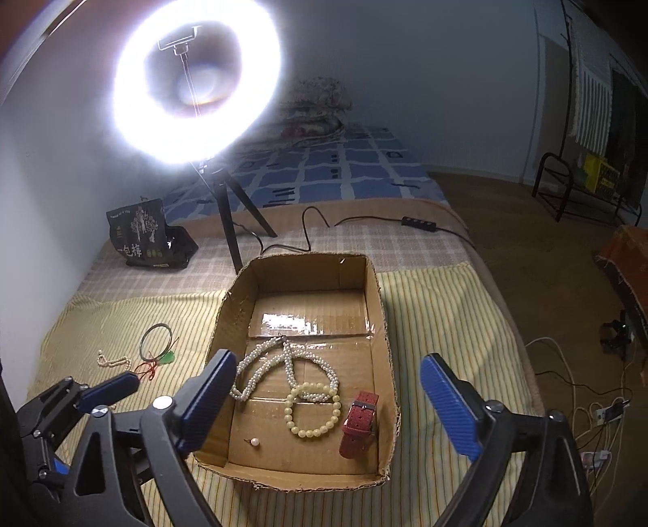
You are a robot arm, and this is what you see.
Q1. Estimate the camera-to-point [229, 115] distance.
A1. around 270mm

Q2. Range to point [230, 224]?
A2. around 390mm

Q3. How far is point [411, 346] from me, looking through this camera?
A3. around 279mm

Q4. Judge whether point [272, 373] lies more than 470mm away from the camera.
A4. no

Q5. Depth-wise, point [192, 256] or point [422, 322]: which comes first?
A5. point [422, 322]

